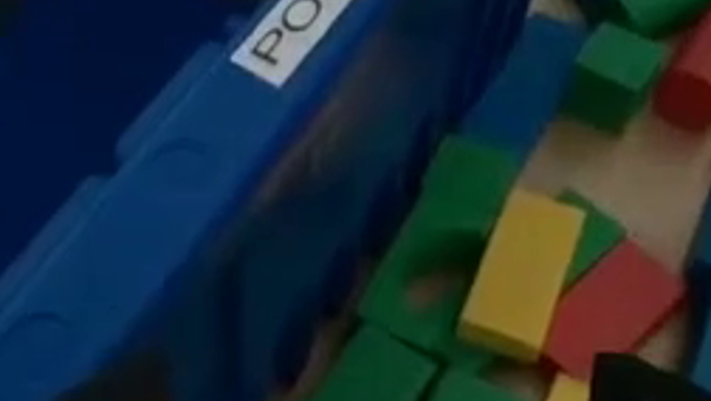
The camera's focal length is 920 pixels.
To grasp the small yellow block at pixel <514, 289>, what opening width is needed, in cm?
Just about 2.8 centimetres.
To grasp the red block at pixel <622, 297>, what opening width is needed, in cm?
Just about 3.0 centimetres.
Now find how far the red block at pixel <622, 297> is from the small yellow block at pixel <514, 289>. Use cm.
Best guess: 4.5 centimetres.
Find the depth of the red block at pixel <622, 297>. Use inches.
The red block at pixel <622, 297> sits about 13.0 inches away.
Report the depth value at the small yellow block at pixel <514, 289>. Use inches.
The camera is 12.4 inches from the small yellow block at pixel <514, 289>.
